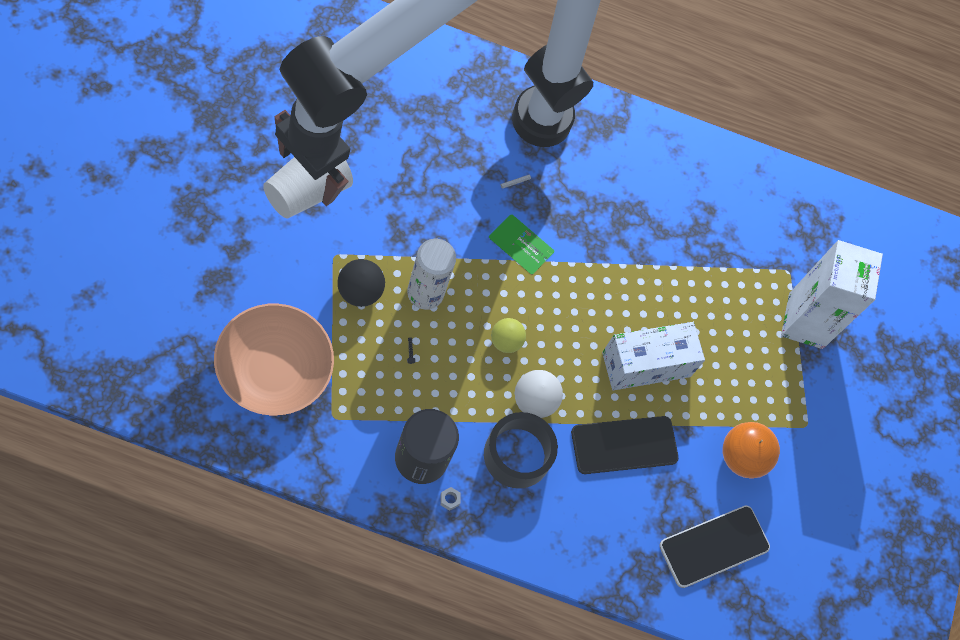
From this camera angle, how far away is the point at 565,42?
1.93m

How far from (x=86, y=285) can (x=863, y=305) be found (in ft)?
3.50

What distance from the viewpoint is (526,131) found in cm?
214.7

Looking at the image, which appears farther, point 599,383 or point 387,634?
point 387,634

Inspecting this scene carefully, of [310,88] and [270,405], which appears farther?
[270,405]

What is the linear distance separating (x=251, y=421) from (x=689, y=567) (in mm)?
628

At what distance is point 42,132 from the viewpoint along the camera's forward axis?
6.755 ft

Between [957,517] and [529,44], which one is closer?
[957,517]

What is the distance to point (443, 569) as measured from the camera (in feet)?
9.05

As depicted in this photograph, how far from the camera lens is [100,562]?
2.67 meters

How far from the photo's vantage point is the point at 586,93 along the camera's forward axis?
208.2cm

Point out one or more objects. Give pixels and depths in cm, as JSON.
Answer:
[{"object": "can", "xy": [426, 446], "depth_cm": 186.0}]

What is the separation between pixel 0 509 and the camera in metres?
2.67

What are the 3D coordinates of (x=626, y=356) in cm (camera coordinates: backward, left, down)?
(-199.1, -20.3, 5.0)

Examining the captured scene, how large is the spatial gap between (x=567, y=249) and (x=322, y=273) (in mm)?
362

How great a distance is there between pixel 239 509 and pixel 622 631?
77.0cm

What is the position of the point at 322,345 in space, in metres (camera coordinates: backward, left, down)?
(-1.974, 0.216, 0.035)

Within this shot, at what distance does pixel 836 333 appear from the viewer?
206.4 cm
